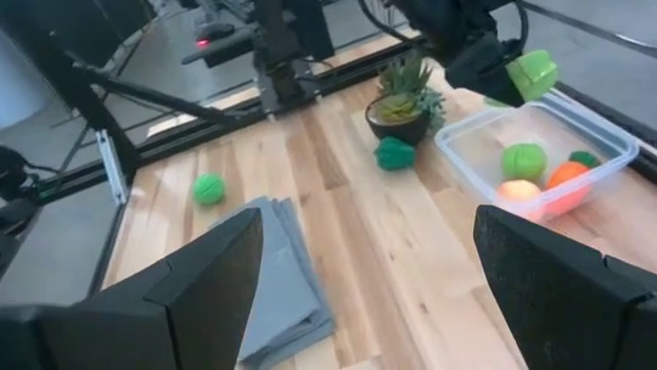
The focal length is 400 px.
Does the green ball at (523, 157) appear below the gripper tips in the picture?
No.
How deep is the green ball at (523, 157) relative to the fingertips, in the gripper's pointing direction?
35.9 cm.
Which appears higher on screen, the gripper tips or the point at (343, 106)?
The point at (343, 106).
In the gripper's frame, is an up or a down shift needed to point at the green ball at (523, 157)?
Down.
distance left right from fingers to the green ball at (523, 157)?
Right by 22.4 cm.
